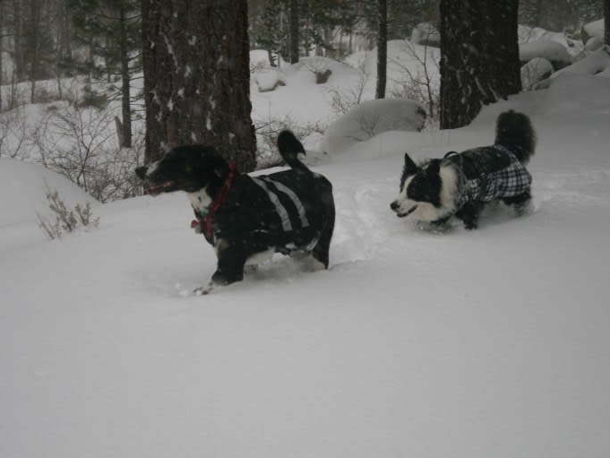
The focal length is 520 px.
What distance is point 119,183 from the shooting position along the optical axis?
7.24m

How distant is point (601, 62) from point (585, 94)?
4.13 metres

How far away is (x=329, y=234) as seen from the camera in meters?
3.44

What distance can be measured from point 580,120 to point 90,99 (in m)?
14.3

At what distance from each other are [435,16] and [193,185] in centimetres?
2059

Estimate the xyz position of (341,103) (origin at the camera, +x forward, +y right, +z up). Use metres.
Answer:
(18.05, 1.28, 4.38)

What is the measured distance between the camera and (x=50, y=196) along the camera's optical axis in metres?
4.31

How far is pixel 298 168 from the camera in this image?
359cm

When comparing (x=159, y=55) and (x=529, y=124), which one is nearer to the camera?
(x=529, y=124)

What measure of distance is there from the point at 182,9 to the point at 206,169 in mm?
3180

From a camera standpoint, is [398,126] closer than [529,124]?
No

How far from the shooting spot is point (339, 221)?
4.25m

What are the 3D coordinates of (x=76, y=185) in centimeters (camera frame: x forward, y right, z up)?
(598, -266, 50)

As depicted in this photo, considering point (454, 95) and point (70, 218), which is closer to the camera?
point (70, 218)

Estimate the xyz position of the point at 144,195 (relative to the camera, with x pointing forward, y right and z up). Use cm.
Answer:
(569, -177, 37)

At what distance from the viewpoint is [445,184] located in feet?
13.1

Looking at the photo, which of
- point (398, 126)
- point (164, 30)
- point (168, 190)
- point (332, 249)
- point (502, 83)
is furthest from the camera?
point (398, 126)

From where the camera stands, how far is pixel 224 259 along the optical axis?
2.92m

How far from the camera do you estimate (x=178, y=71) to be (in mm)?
5477

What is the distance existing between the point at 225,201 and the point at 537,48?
1444 cm

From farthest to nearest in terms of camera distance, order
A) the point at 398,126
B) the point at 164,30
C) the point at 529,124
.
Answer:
the point at 398,126 > the point at 164,30 > the point at 529,124

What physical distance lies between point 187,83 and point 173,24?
0.61 metres

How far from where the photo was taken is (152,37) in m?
5.55
